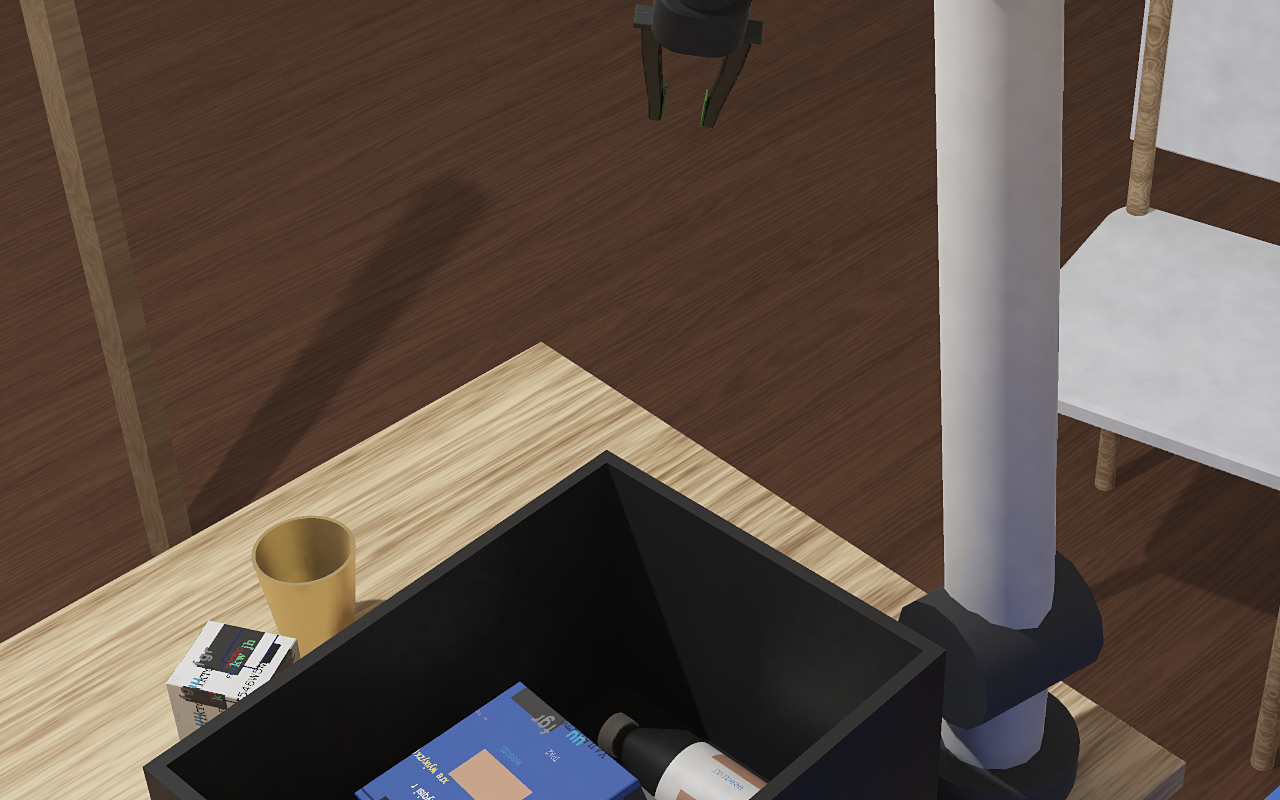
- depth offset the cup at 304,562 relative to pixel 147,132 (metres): -2.2
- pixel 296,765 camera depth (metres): 1.4
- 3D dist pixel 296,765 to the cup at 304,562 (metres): 0.3
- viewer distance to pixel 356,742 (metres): 1.5
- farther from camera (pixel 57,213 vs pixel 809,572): pixel 57,213
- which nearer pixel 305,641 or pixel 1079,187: pixel 305,641
